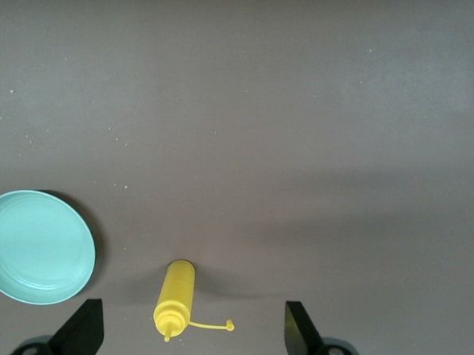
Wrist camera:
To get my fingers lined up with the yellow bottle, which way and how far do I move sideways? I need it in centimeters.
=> 4.2cm left
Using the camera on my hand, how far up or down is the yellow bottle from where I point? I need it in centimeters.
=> 10.8cm down
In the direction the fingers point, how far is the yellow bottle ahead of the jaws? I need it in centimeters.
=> about 19.9cm
